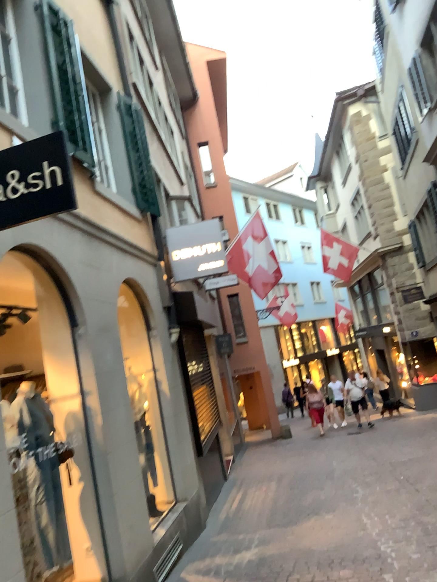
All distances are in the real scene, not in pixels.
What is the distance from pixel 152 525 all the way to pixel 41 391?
5.42 ft

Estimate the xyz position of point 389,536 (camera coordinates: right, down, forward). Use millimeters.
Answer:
(1548, 2271, 4387)

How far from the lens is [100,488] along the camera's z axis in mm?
3852

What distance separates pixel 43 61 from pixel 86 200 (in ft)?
4.22

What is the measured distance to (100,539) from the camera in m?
3.83

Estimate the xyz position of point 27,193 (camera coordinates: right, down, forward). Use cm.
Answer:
(-91, -44, 233)

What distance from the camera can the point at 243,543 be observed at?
4855mm

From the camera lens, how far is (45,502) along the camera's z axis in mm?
3389

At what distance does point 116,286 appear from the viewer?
4914 mm

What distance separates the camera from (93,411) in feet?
12.9

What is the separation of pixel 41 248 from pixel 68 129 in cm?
138

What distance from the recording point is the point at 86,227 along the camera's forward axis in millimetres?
4406

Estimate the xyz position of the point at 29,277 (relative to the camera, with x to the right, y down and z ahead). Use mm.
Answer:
(-1567, -61, 4062)

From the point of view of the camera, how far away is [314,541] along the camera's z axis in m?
4.55

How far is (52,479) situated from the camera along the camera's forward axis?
3459mm
